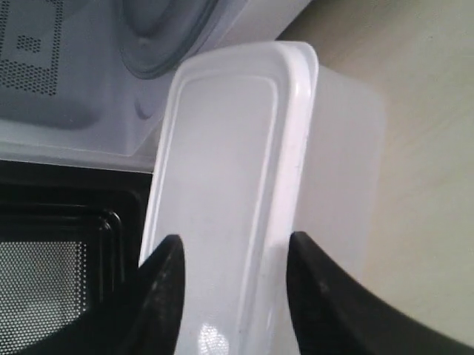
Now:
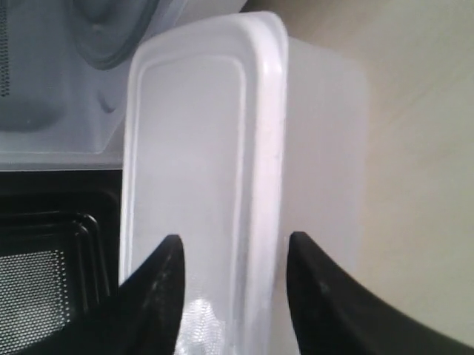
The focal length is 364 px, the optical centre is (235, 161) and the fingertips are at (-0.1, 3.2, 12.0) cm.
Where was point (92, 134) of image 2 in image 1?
[126, 138]
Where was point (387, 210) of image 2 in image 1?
[393, 225]
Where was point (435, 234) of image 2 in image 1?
[435, 248]
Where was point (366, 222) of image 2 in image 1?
[373, 235]
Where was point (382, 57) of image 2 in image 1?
[401, 89]
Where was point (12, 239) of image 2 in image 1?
[39, 227]
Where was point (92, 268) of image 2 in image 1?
[110, 263]
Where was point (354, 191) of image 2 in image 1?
[364, 206]
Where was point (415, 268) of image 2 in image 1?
[415, 277]
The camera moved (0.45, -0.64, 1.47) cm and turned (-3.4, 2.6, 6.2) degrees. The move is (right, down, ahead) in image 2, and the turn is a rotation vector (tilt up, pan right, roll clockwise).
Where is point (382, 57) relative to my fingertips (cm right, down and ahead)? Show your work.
Same point in image 1: (401, 89)
Lens distortion: small
Without the rotation = (401, 89) rotated by (3.4, -2.6, -6.2) degrees = (374, 51)
Disparity in x = 374 − 382 = -8 px, too small to triangulate
Depth ≈ 15.4 cm
Right of the camera = (x − centre x) × depth ÷ focal length = (382 − 235) × 15.4 ÷ 364 = 6.2 cm
Down from the camera = (y − centre y) × depth ÷ focal length = (57 − 161) × 15.4 ÷ 364 = -4.4 cm
Offset = (right, down, depth) − fingertips = (6.2, -4.4, 15.4) − (-0.1, 3.2, 12.0) = (6.3, -7.6, 3.4) cm
Between the fingers? no
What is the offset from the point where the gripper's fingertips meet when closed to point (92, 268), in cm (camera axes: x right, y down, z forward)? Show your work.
Same point in image 1: (110, 263)
Lens distortion: small
Without the rotation = (110, 263) rotated by (3.4, -2.6, -6.2) degrees = (104, 255)
Disparity in y = 255 − 268 = -13 px
Pixels from centre = 255 − 161 = 94 px
Depth = (focal length × move down − pixels from centre × move ahead) ÷ disparity = (364 × (-0.64) − 94 × 1.47) ÷ (-13) = (-232.96 − 138.18) ÷ (-13) = -371.14 ÷ (-13) = 28.5 cm
Right of the camera = (x − centre x) × depth ÷ focal length = (92 − 235) × 28.5 ÷ 364 = -11.2 cm
Down from the camera = (y − centre y) × depth ÷ focal length = (268 − 161) × 28.5 ÷ 364 = 8.4 cm
Offset = (right, down, depth) − fingertips = (-11.2, 8.4, 28.5) − (-0.1, 3.2, 12.0) = (-11.1, 5.2, 16.5) cm
Between the fingers? no
